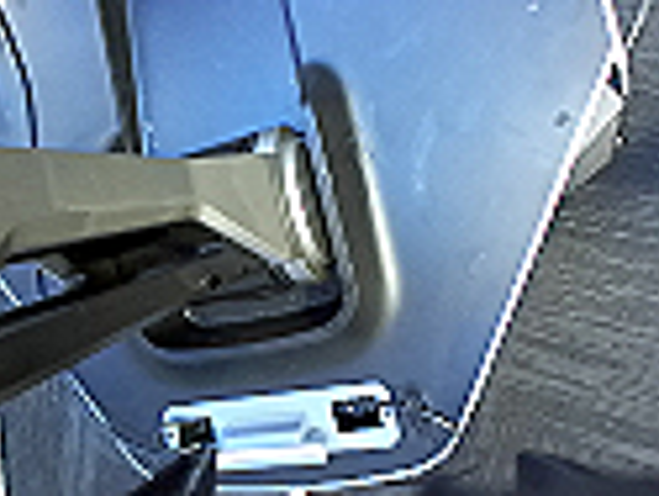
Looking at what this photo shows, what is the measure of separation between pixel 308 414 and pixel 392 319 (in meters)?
0.120

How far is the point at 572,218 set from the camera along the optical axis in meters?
0.607

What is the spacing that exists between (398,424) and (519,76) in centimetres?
30.2

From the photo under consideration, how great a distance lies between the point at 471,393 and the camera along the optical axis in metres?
0.388

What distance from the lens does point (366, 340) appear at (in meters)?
0.402

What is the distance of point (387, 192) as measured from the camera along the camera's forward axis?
15.48 inches

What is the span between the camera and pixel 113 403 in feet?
1.616

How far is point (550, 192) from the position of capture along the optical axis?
0.366 meters

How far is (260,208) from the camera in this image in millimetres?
308

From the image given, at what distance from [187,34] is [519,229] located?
36.2cm

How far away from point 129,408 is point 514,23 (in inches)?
20.40

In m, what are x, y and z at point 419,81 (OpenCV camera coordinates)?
(0.072, -0.135, 0.382)

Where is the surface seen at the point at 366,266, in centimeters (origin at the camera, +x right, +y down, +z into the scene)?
(3.1, 1.6, 39.7)

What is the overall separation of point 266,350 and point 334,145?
19.1 cm

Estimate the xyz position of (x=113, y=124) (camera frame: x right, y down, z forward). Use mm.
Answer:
(-221, -127, 455)

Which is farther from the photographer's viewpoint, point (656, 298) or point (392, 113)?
point (656, 298)

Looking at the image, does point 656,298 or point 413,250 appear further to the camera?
point 656,298

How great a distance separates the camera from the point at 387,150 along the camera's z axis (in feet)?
1.283

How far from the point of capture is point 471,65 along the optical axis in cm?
37.2

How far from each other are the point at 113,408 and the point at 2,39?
42.1 centimetres
